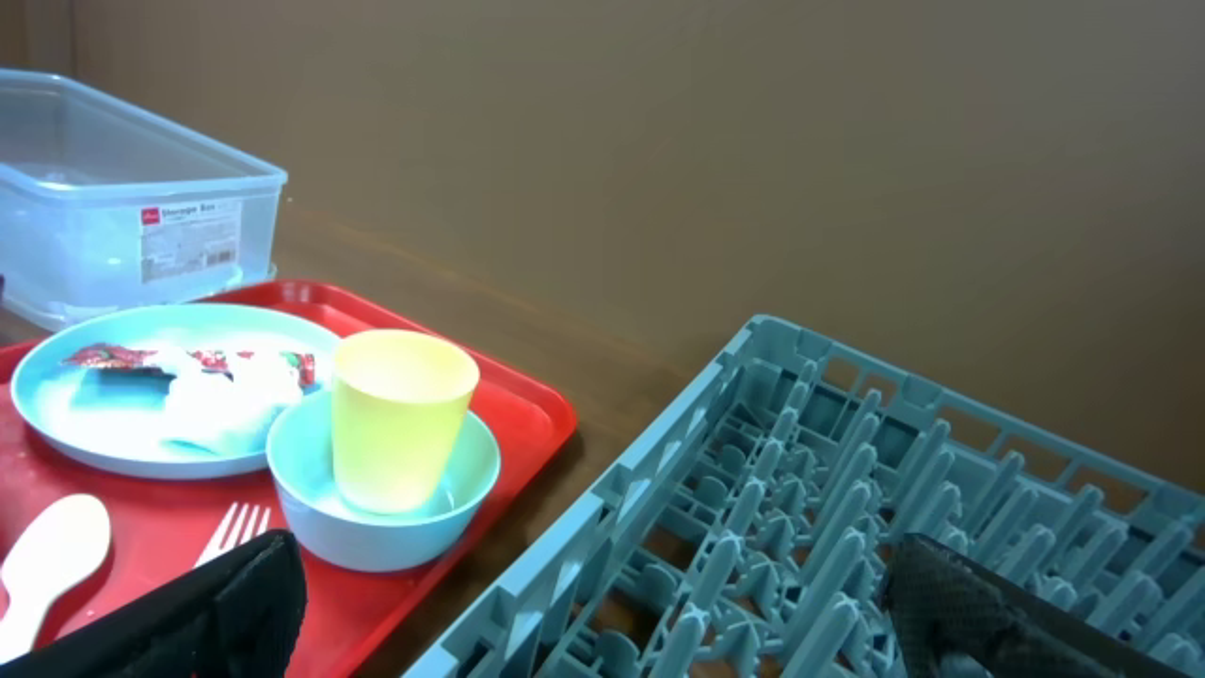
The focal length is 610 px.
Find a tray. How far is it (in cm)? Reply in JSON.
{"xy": [164, 515], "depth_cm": 30.0}
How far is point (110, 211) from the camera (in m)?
0.39
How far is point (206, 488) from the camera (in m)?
0.32
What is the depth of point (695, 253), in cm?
60.2
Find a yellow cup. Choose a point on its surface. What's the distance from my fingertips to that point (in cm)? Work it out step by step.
Where the fingertips would meet: pixel (595, 562), depth ≈ 9.5 cm
Yellow cup: pixel (407, 375), depth ≈ 33.9 cm
Forward = object depth − fingertip depth = 33.9 − 9.5 = 24.4 cm
Right of the fingertips ≈ -10.5 cm
Down from the fingertips ≈ -1.4 cm
Straight-line distance = √(forward² + right² + down²) = √(24.4² + (-10.5)² + (-1.4)²) = 26.6 cm
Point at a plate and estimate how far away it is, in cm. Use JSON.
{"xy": [95, 407], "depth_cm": 35.1}
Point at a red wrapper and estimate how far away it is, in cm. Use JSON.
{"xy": [102, 356], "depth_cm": 37.8}
